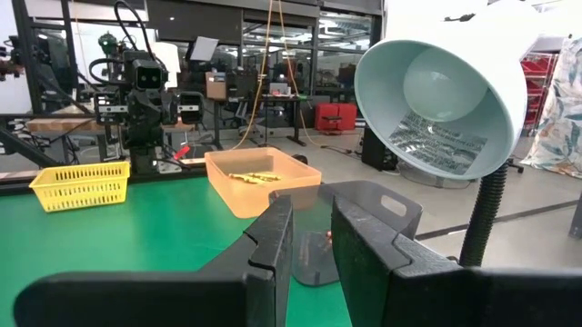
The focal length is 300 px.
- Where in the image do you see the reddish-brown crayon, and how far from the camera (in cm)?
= reddish-brown crayon not visible
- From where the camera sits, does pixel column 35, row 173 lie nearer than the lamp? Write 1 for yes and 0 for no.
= 0
